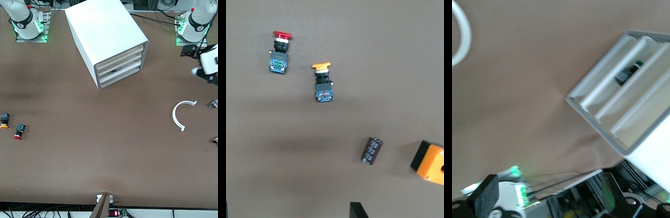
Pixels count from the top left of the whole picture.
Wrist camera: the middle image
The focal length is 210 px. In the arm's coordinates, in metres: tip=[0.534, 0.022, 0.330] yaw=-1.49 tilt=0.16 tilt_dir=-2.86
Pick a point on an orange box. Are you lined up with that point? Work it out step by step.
Orange box: pixel (439, 164)
Spot straight below the gripper: (293, 118)
Gap right in the image ≈ 0.326 m
Gap up in the image ≈ -0.096 m
Image right, in the arm's axes = (cos(yaw), sin(yaw)) = (cos(-1.49), sin(-1.49)) = (0.081, -0.997)
Image up, in the arm's axes = (-sin(yaw), cos(yaw)) = (0.997, 0.081)
Move = gap right × image right + gap up × image up = 0.326 × (0.081, -0.997) + (-0.096) × (0.997, 0.081) = (-0.069, -0.333) m
Target = tip + move = (0.534, 0.022) + (-0.069, -0.333) = (0.465, -0.311) m
Length of the move = √((-0.069)² + (-0.333)²) = 0.340 m
Lined up (within 0.02 m)? 0.340 ≥ 0.02, so no
